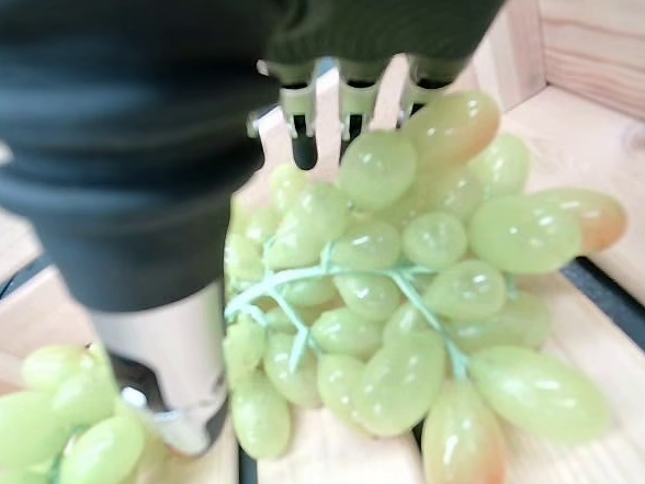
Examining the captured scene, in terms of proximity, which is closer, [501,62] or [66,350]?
[66,350]

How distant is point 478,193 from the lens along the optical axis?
0.404 ft

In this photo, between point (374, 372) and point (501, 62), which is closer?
point (374, 372)

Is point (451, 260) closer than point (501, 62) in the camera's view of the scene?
Yes

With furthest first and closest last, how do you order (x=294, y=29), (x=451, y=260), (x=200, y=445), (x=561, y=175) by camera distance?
(x=561, y=175), (x=451, y=260), (x=200, y=445), (x=294, y=29)

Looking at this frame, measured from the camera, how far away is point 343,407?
11.4 centimetres

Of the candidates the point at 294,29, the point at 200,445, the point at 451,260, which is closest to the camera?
the point at 294,29

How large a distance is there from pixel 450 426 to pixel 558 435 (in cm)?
2.9

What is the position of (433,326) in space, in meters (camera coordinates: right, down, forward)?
(0.038, 0.029, 0.120)

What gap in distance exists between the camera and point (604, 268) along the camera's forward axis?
5.14 inches

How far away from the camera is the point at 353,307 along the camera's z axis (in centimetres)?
12.8

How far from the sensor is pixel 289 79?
4.59 inches

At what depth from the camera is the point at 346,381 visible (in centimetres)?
11.6

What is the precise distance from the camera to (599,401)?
98 millimetres

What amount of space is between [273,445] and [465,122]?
0.437ft

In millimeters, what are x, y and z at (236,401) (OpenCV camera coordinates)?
(-34, 63, 134)

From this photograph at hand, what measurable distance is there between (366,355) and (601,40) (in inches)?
6.53

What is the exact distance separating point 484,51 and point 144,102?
192 millimetres

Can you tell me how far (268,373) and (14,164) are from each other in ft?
0.372

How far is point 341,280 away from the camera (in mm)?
127

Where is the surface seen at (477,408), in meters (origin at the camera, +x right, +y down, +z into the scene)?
(0.046, 0.050, 0.104)

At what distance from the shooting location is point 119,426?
0.112m
